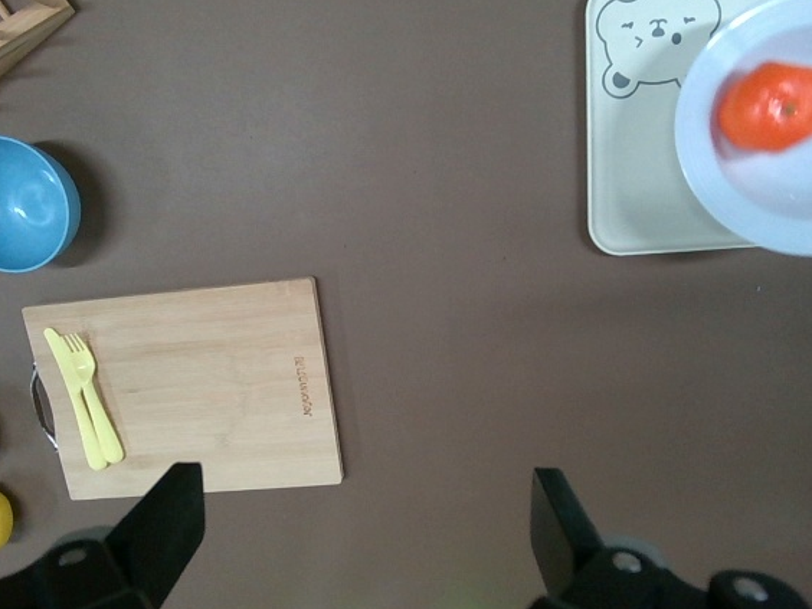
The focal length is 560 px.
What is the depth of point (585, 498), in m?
0.632
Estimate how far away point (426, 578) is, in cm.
66.5
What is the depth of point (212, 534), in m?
0.669
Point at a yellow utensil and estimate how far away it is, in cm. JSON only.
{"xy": [97, 461], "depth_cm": 63.5}
